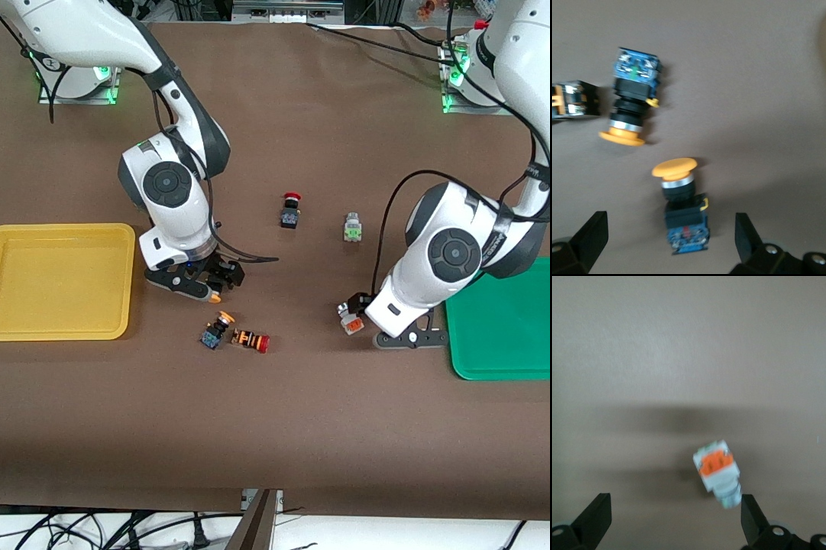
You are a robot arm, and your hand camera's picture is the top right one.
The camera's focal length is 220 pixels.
What's the left-right and up-down distance between where the gripper is pointing and the orange-striped red-capped switch @ (x=553, y=103)? Roughly is fine. Spell it out.
Answer:
ten centimetres to the left / nine centimetres up
What's the approach-axis offset to the orange-striped red-capped switch @ (x=553, y=103) from the fingertips? Roughly is fine. Spell it out.
Answer:
three centimetres
